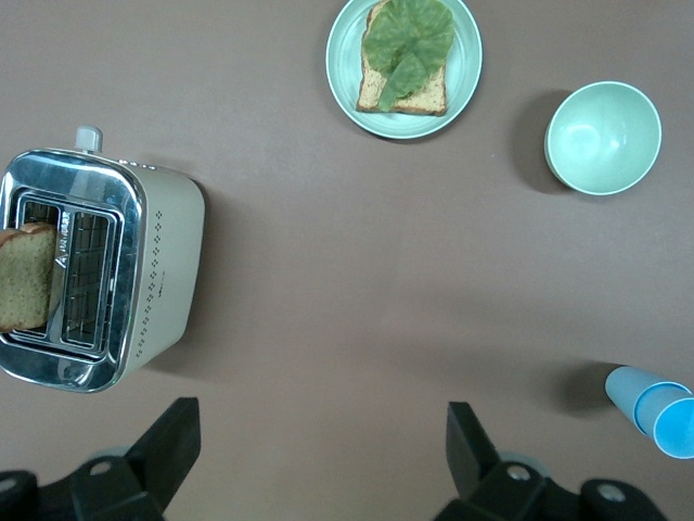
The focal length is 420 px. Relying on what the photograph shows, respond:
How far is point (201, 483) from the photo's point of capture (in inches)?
25.43

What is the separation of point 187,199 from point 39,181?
15.2 cm

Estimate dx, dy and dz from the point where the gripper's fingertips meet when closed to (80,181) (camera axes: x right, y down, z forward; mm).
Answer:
(-258, -145, 251)

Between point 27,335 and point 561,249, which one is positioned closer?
point 27,335

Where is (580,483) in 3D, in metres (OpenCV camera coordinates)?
(0.342, 0.324, 0.619)

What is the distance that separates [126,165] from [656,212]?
664 mm

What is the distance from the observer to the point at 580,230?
0.575m

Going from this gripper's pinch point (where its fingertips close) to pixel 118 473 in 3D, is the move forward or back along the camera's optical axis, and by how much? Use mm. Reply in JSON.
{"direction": "back", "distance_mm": 59}

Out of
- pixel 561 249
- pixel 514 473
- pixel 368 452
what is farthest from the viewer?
pixel 368 452

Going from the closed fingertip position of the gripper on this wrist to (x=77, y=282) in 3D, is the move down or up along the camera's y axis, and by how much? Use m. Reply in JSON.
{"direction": "up", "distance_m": 0.044}

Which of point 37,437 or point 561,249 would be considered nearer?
point 561,249

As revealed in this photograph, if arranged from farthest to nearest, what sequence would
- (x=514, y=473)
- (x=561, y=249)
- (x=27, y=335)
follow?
(x=561, y=249) → (x=27, y=335) → (x=514, y=473)

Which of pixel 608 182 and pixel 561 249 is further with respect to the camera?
pixel 561 249

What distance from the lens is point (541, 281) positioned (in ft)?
1.920

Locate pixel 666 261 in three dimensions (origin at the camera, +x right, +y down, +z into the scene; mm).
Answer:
(436, -6, 574)

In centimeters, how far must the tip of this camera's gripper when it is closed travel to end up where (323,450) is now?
51.5

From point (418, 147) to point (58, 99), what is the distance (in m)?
0.508

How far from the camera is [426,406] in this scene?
2.017 ft

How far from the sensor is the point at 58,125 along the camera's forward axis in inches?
23.19

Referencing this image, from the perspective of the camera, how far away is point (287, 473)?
0.638m

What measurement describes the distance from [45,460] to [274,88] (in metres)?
0.667

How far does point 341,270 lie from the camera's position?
1.957 feet

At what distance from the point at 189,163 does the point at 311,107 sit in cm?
18.8

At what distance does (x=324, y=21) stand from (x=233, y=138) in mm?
198

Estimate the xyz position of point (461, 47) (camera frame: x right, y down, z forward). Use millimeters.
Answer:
(144, -283, 543)

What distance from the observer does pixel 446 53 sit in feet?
1.738

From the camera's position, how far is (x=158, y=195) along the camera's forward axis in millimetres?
454
